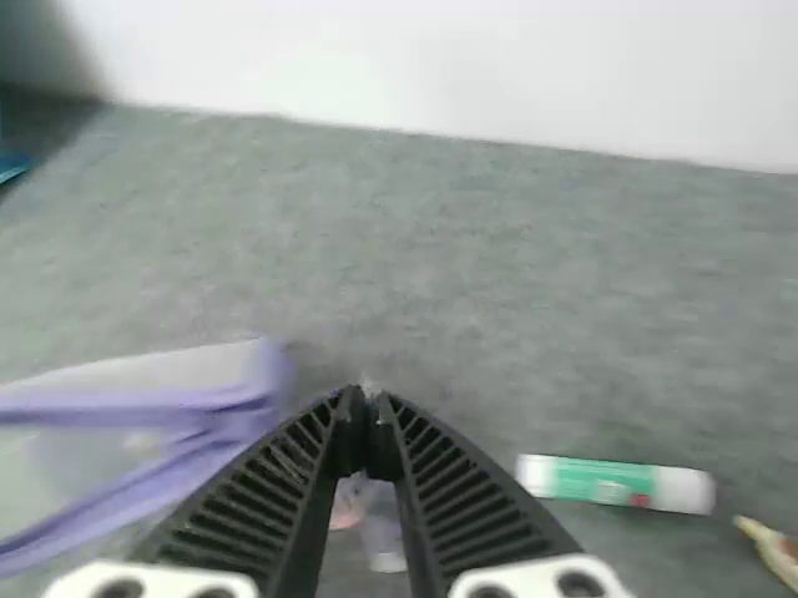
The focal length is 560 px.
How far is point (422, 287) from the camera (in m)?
0.360
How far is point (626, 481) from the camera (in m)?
0.262
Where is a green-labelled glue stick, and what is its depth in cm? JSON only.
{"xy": [616, 484], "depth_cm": 26.2}
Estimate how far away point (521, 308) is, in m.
0.343
